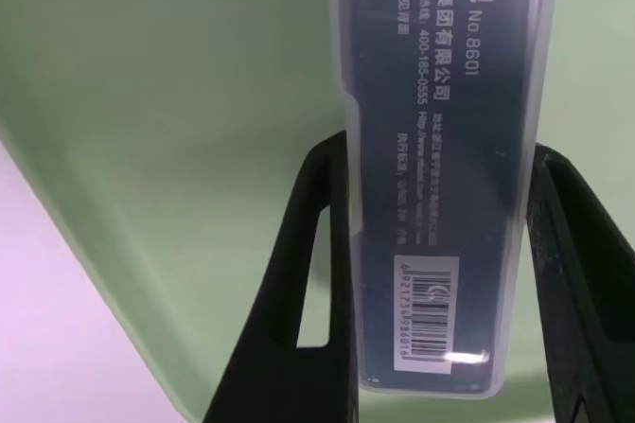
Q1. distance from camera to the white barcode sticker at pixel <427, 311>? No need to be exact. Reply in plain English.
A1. Relative to the camera, the white barcode sticker at pixel <427, 311> sits at a depth of 6in.

